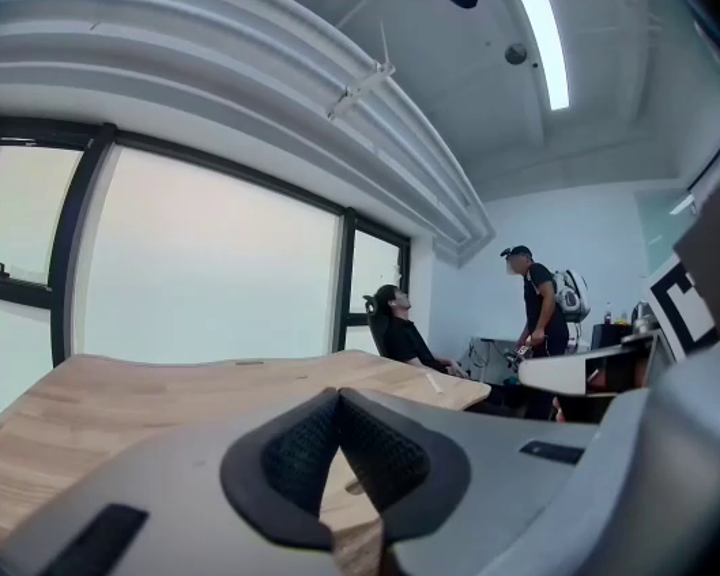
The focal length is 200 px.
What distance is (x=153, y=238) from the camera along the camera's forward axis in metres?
0.684

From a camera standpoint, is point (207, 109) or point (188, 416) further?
point (207, 109)

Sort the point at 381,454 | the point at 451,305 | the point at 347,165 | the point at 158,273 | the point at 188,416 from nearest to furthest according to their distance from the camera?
the point at 381,454
the point at 188,416
the point at 158,273
the point at 347,165
the point at 451,305

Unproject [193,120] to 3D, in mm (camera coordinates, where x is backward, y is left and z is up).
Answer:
(-554, 699, 737)

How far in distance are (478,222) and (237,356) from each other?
8.491 ft

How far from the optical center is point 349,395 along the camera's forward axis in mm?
99

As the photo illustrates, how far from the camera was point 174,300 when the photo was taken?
77.6cm

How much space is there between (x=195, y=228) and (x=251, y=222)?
32.3cm

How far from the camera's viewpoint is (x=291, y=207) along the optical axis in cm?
127.1

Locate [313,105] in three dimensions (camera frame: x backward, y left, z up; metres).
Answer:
(-0.787, 0.202, 0.906)

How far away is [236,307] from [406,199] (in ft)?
5.076

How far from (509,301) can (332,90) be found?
2.637 meters

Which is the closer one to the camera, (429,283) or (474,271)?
(429,283)

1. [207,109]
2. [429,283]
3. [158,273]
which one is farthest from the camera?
[429,283]

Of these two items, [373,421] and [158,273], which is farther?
[158,273]

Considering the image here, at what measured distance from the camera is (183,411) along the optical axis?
322 mm

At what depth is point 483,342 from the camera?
79.70 inches

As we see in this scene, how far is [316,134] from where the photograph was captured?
3.212 feet

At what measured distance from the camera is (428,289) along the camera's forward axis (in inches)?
78.43

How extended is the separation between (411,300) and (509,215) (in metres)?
1.770

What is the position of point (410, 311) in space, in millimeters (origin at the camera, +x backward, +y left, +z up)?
(-2084, -514, -236)

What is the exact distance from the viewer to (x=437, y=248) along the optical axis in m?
2.131

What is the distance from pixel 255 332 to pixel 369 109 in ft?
4.545
